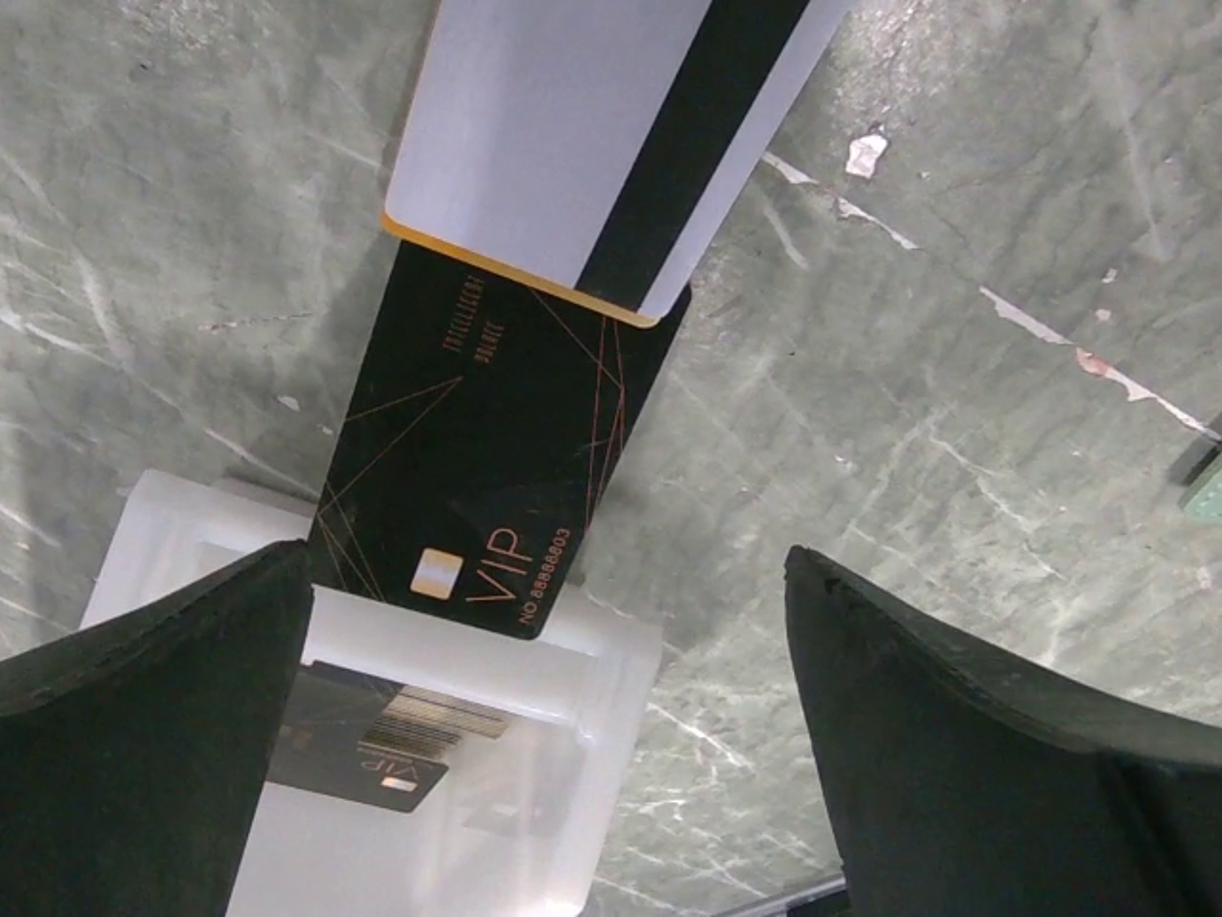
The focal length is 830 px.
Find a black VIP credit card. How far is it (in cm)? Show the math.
Pixel: (505, 381)
Endpoints: (355, 388), (611, 471)
Span in the image = √((611 - 355)² + (471 - 388)²) = 269 px
True span ≈ 5.3 cm
Depth = focal length · true span / span in the image = 830 · 5.3 / 269 = 16.4 cm
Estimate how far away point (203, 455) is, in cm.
20.1
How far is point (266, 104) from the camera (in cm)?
13.5
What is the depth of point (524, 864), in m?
0.203
